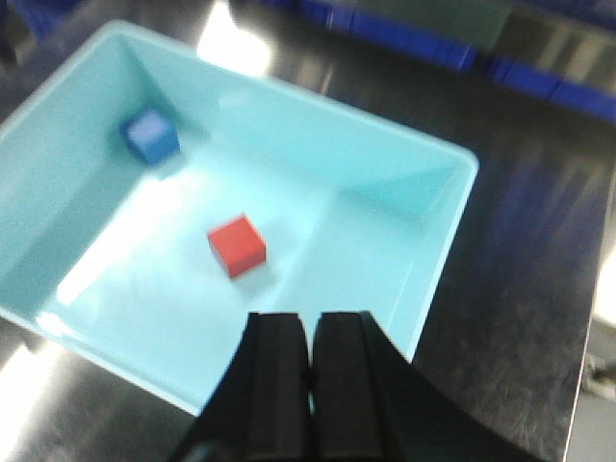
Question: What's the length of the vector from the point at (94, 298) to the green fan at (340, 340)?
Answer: no green fan in this image

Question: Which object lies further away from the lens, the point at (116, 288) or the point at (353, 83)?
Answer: the point at (353, 83)

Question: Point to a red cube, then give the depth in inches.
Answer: (236, 244), 14.9 in

